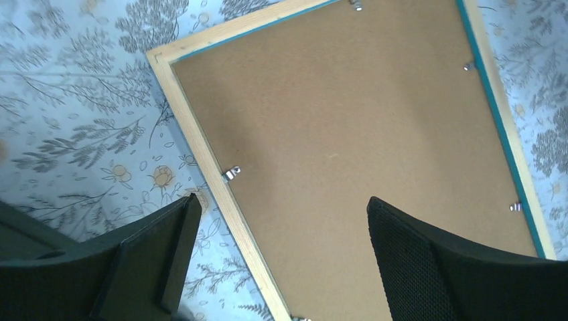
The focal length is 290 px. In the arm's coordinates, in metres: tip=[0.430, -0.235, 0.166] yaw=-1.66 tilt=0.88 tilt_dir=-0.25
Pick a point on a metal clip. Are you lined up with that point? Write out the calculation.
Metal clip: pixel (231, 173)
Where the gripper would land if lowered straight down: (256, 181)
Gap right in the image ≈ -0.025 m
Gap up in the image ≈ 0.008 m
Image right, in the arm's axes = (cos(yaw), sin(yaw)) = (cos(-1.66), sin(-1.66)) = (-0.089, -0.996)
Image up, in the arm's axes = (-sin(yaw), cos(yaw)) = (0.996, -0.089)
Move = gap right * image right + gap up * image up = -0.025 * (-0.089, -0.996) + 0.008 * (0.996, -0.089) = (0.010, 0.024) m
Goal = tip + move = (0.430, -0.235) + (0.010, 0.024) = (0.440, -0.211) m
Distance to move = sqrt(0.010^2 + 0.024^2) = 0.026 m
Lined up (within 0.02 m)? 0.026 >= 0.02, so no
